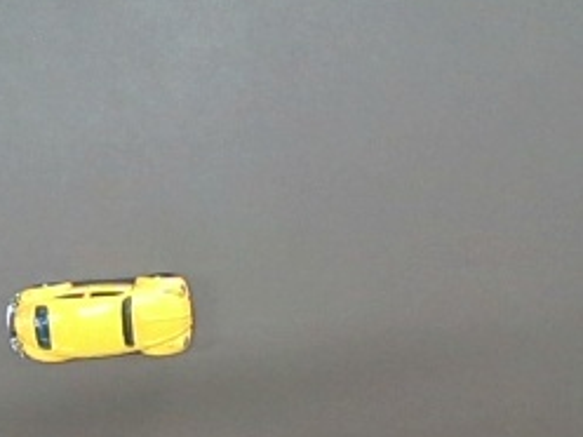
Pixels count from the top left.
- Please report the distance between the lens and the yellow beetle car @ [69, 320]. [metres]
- Roughly 0.531 metres.
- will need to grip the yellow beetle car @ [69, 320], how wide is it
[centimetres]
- It's about 4.5 centimetres across.
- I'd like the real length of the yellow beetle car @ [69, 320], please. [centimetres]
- Looks like 10.9 centimetres.
